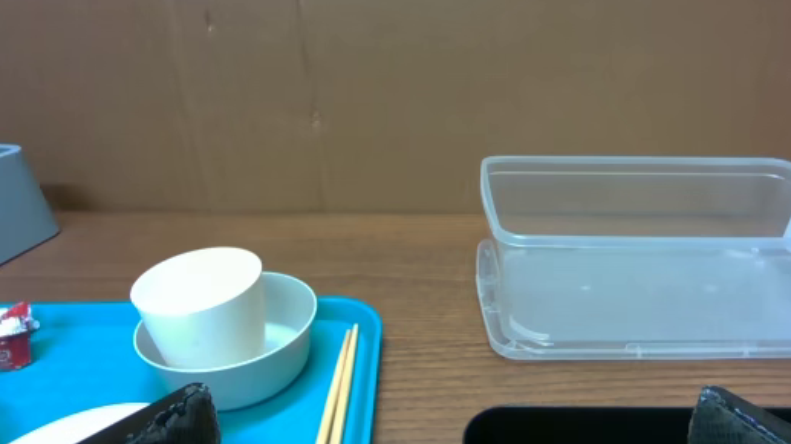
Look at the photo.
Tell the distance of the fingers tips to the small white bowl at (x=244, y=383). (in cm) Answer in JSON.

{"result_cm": 27.0}

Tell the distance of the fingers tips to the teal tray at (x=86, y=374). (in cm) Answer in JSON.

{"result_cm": 38.8}

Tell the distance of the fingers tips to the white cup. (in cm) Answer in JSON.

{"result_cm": 27.1}

